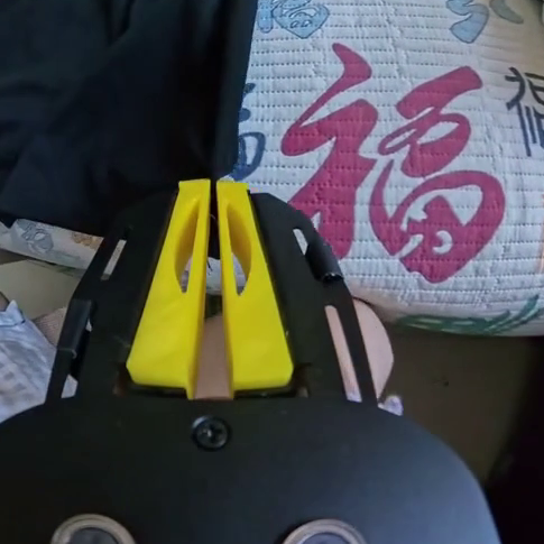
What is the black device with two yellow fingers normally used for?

Gripping and picking up objects

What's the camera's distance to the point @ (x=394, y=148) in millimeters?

Roughly 245 millimetres.

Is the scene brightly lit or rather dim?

Rather dim

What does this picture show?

A black gripper with yellow fingers points toward black fabric and a pale quilted textile printed with a large red Chinese character.

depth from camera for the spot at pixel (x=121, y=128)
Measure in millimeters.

Roughly 248 millimetres.

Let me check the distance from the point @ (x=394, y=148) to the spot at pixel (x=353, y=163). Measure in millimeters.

Roughly 38 millimetres.

